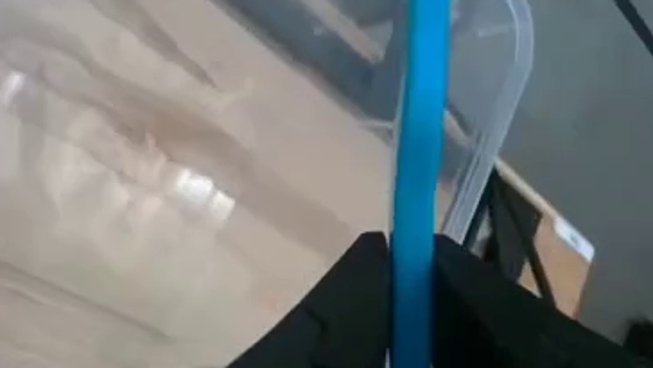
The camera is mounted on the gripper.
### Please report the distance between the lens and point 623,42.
About 2.13 meters

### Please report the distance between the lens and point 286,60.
About 0.35 meters

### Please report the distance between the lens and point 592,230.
About 2.06 meters

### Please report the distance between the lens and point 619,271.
About 2.16 meters

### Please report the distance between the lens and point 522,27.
About 0.25 meters

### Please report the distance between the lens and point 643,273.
About 2.25 meters

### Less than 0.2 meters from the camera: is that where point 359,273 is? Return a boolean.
True

